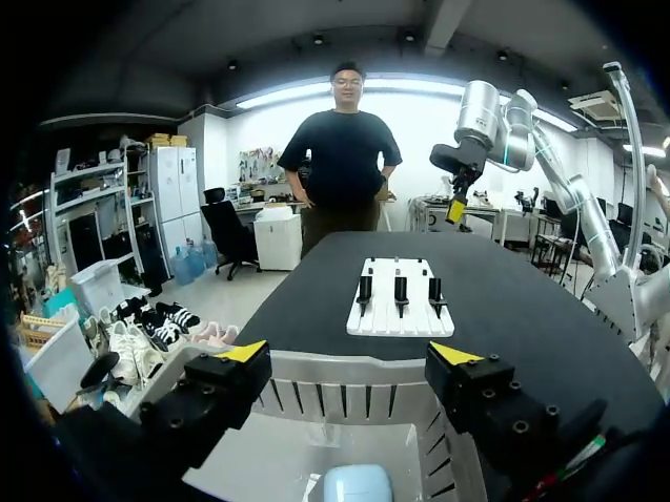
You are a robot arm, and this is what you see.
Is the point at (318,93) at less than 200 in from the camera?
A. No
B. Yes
B
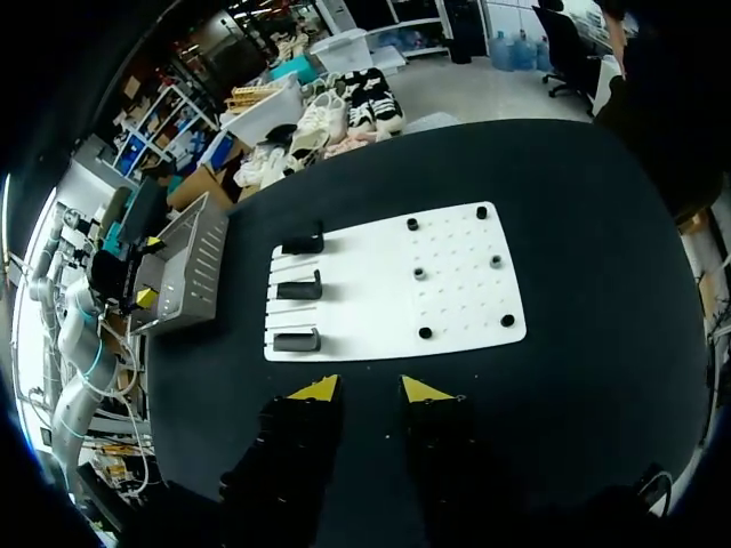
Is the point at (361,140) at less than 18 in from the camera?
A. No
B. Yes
A
